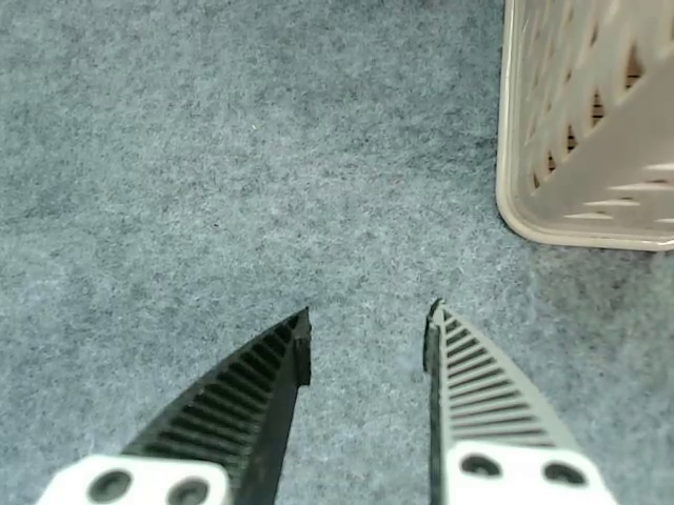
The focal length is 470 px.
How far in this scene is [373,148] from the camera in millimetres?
189

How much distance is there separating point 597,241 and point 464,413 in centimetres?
11.2

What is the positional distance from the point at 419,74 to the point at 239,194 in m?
0.087

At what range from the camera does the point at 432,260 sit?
0.588 feet

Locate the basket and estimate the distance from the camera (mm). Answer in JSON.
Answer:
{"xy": [590, 201], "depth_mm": 132}

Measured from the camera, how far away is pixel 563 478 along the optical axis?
70 mm

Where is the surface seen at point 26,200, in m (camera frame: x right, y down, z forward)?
(-0.131, -0.022, 0.203)

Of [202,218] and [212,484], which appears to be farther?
[202,218]

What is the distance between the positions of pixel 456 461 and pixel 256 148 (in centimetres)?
15.2

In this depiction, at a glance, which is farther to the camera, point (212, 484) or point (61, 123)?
point (61, 123)

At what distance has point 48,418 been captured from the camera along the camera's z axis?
186mm

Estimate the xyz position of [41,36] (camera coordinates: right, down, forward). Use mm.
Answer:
(-133, -98, 215)

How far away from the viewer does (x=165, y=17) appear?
0.209 m

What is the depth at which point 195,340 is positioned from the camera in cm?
18.4

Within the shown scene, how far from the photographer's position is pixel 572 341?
0.555 ft

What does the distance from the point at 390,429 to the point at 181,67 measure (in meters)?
0.169

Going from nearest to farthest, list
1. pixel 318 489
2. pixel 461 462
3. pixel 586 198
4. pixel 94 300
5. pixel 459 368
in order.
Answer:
pixel 461 462 < pixel 459 368 < pixel 586 198 < pixel 318 489 < pixel 94 300

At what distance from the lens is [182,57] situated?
20.5cm
